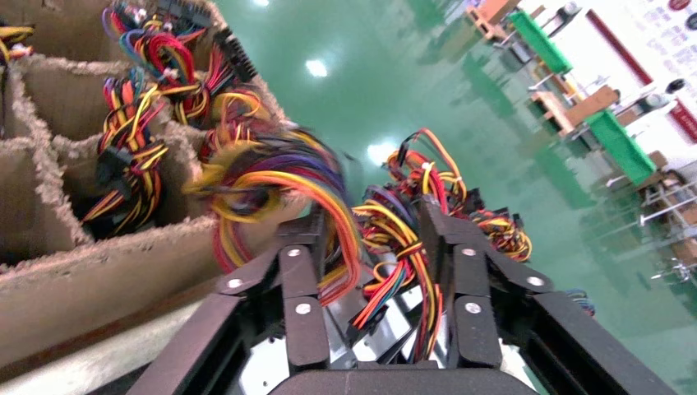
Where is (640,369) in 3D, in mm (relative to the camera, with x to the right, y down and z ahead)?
(59, 34, 72)

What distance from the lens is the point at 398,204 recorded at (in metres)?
0.27

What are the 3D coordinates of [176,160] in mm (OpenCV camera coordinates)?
(-152, -35, 310)

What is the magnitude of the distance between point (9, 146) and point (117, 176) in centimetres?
6.3

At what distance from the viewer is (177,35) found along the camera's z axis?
36.9 cm

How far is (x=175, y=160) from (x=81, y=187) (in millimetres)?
72

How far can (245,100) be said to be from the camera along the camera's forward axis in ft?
1.19

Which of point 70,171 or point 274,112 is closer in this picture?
point 70,171

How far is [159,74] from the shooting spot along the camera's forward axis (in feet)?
1.05

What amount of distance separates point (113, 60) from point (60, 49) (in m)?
0.04

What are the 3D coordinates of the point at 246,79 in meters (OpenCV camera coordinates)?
(-0.108, -0.126, 0.371)

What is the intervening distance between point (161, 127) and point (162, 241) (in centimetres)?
11.8

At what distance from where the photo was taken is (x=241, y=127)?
0.35 meters

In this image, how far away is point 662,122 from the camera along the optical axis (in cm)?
492.0

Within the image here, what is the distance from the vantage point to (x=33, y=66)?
271mm

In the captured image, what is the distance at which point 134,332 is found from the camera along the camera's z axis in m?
0.26

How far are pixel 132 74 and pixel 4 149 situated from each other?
0.307 ft

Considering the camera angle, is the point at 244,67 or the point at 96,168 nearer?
the point at 96,168

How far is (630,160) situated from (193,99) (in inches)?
229.68

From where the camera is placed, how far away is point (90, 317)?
26.9 cm
